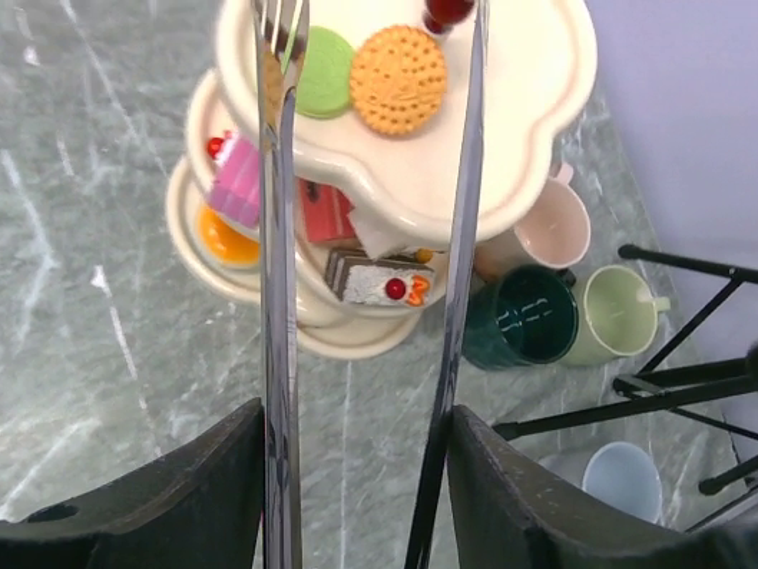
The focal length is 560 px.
If a scanner swept across the photo starting from its right edge, which would it reach first, the dark green mug at (522,316) or the round tan biscuit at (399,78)? Answer: the dark green mug
If the light green mug at (618,307) and the round tan biscuit were both pushed leftward across the camera's view, which of the light green mug at (618,307) or the round tan biscuit would be in the lead? Answer: the round tan biscuit
To bring the camera into contact with one of the round tan biscuit or the dark green mug at (522,316), which needs less travel? Answer: the round tan biscuit
Is the claim 'the light green mug at (618,307) is not on the right side of the photo' correct? Answer: no
Suppose a depth sensor's output is colored so far things are bright and near things are dark. Which of the round tan biscuit or the light green mug at (618,307) shows up brighter? Answer: the light green mug
